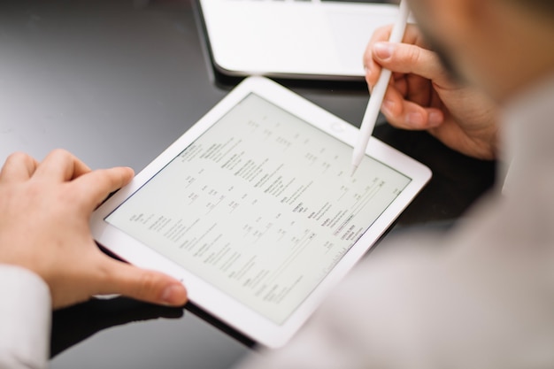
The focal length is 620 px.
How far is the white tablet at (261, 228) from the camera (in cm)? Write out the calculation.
Endpoints: (353, 125), (195, 305)
True span: about 23.4 cm
Apparent span = sqrt((353 - 195)^2 + (305 - 125)^2) = 240 px
Depth = focal length * true span / apparent span = 620 * 23.4 / 240 = 60.5 cm
